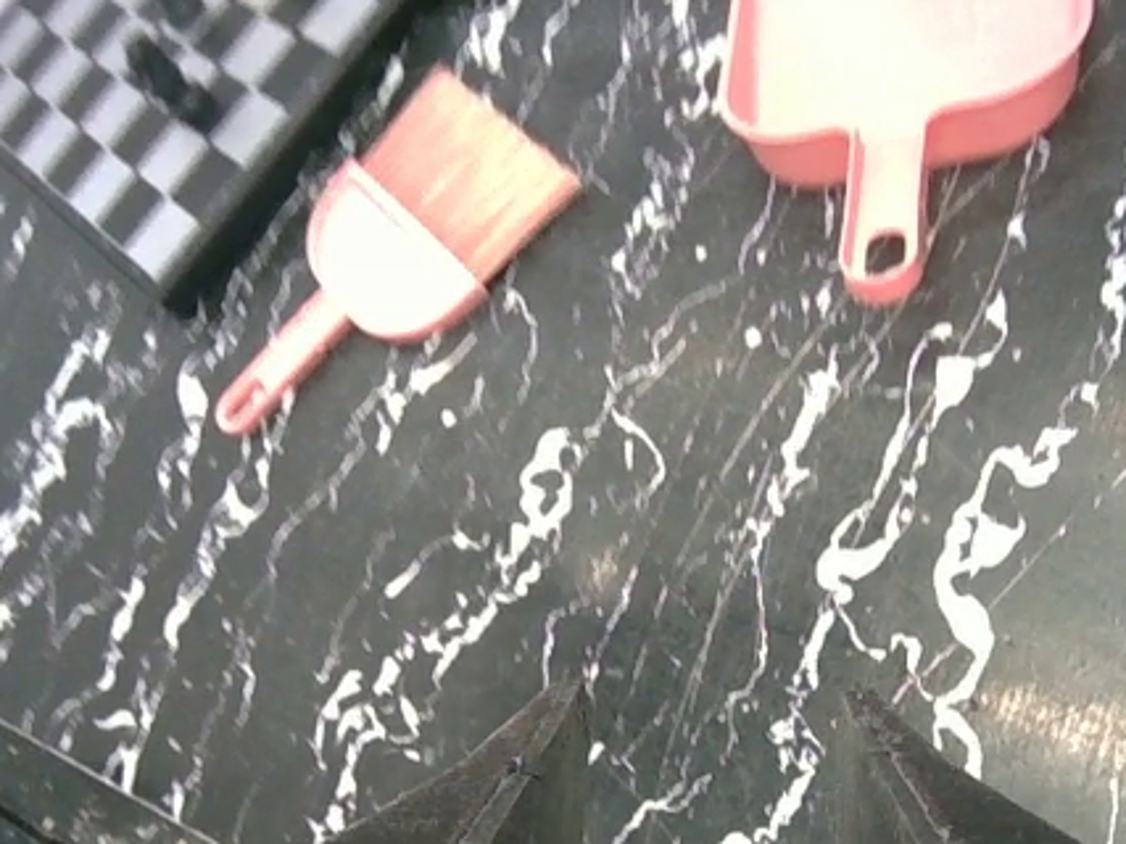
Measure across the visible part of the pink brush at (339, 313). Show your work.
True size: about 19.4 cm
Edges: (232, 433), (512, 121)
Size in the image = sqrt((512 - 232)^2 + (433 - 121)^2) = 419 px
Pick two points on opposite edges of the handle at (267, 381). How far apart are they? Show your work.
True size: about 7.9 cm
Edges: (224, 430), (336, 304)
Size in the image = sqrt((336 - 224)^2 + (430 - 304)^2) = 169 px
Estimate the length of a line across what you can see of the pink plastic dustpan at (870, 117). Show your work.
True size: about 12.4 cm
Edges: (726, 117), (1053, 117)
Size in the image = 1053 - 726 = 327 px
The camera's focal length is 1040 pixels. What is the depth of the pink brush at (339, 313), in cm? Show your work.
Distance = focal length * true size / size in the image = 1040 * 19.4 / 419 = 48.2 cm
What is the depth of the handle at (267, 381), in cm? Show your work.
Distance = focal length * true size / size in the image = 1040 * 7.9 / 169 = 48.6 cm
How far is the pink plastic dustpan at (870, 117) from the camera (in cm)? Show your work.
Distance = focal length * true size / size in the image = 1040 * 12.4 / 327 = 39.4 cm
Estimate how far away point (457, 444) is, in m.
0.431
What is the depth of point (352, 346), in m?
0.472
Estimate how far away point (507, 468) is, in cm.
41.8
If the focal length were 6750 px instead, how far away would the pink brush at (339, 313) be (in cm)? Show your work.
Distance = focal length * true size / size in the image = 6750 * 19.4 / 419 = 312.5 cm
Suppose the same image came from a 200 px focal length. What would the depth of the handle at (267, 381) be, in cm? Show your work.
Distance = focal length * true size / size in the image = 200 * 7.9 / 169 = 9.3 cm
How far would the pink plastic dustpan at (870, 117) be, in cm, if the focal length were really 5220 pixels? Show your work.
Distance = focal length * true size / size in the image = 5220 * 12.4 / 327 = 197.9 cm
